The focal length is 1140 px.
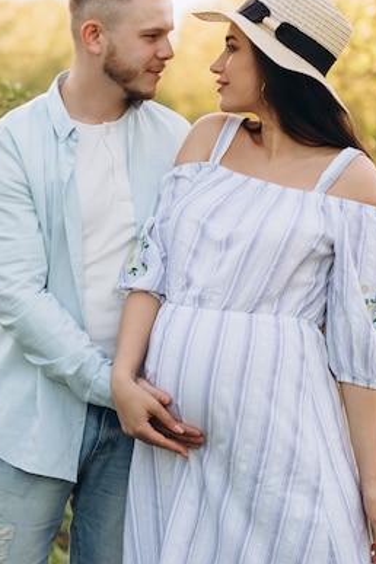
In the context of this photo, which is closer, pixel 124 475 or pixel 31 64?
pixel 124 475

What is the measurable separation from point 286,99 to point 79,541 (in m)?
1.37

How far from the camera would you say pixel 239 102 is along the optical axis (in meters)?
3.01

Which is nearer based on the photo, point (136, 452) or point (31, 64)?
point (136, 452)

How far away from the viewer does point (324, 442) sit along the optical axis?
112 inches

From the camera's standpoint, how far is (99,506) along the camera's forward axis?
3.20 meters

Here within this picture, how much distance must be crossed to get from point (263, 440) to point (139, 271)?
56 cm

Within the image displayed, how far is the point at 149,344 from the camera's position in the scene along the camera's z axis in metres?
2.99

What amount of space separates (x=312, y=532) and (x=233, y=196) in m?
0.86

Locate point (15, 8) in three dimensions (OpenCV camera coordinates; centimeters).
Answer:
(-215, -341, 1404)

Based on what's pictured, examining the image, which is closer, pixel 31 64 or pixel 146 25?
pixel 146 25

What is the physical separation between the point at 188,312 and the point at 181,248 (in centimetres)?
17

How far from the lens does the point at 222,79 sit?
119 inches

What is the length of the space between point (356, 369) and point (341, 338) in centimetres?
8

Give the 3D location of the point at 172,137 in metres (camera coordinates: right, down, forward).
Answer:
(-0.04, -0.42, 3.34)

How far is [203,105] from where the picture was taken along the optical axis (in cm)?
1388

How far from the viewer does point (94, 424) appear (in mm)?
3131

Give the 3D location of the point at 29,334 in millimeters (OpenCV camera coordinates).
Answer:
(-415, 138, 3001)

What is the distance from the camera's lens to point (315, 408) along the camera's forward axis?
9.36 ft

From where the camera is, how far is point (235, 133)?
10.2ft

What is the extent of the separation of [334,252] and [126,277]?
22.1 inches
